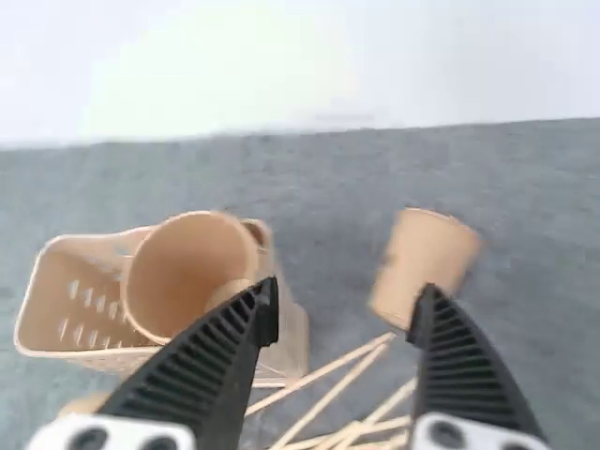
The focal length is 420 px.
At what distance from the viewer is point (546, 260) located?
36.1 cm

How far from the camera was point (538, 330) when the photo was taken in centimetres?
33.9

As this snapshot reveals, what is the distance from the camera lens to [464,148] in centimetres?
42.5

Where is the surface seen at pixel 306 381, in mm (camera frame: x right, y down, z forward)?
(8, 132, 356)

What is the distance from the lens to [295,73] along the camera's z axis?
0.41 metres

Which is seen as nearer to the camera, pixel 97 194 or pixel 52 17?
pixel 52 17

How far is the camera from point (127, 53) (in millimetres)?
405

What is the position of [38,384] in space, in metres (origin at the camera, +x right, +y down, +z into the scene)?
(-0.248, 0.157, 0.411)

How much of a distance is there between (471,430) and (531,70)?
404 millimetres

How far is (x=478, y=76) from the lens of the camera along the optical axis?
0.40 metres

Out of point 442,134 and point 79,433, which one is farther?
point 442,134

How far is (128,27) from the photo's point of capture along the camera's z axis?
381 millimetres

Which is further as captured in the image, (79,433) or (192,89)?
(192,89)

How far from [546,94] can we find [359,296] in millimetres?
266

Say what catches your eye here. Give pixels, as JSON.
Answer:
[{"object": "stacked cups", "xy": [192, 272]}]

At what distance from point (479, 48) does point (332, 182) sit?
0.18 m

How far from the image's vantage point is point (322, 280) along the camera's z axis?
15.48 inches

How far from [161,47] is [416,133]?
0.868ft
